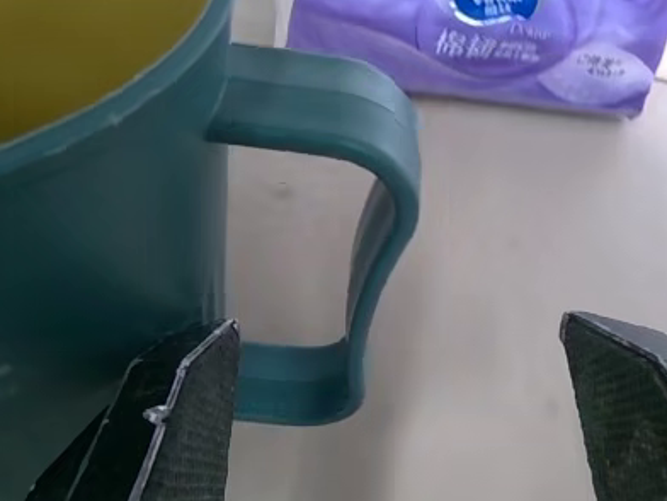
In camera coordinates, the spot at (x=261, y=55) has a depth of 0.09 metres.
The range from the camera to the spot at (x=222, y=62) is 0.08 metres.
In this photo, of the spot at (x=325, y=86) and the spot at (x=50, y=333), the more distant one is the spot at (x=325, y=86).
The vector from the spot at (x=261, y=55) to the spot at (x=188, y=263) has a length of 0.03 metres.
